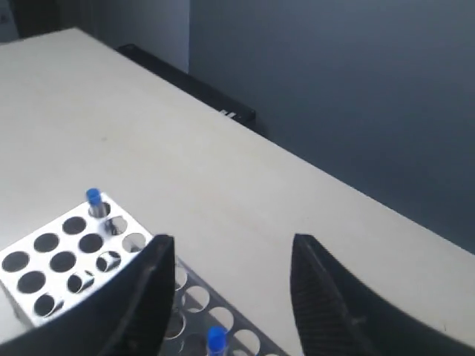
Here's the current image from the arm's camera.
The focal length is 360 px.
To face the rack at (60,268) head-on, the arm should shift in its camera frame down.
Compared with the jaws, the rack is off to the left.
